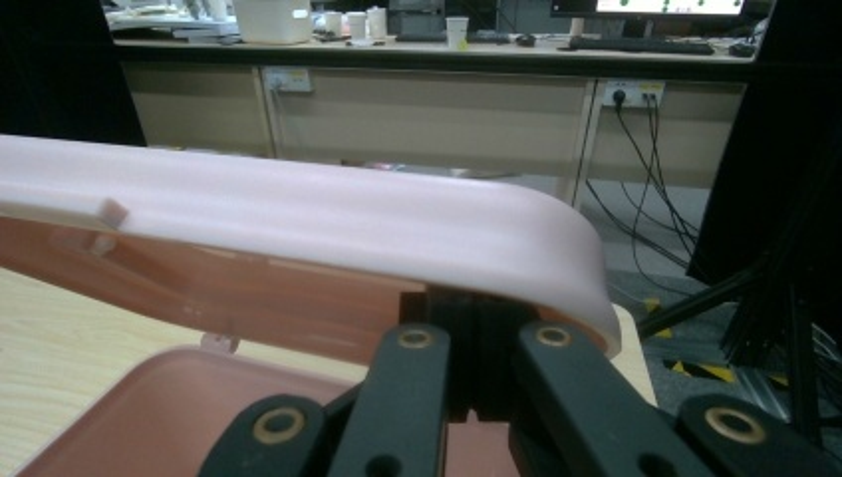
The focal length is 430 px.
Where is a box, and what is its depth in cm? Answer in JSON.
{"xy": [273, 20], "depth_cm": 142.8}
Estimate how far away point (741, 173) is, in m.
1.072
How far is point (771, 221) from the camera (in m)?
1.081
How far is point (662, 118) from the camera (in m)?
1.339
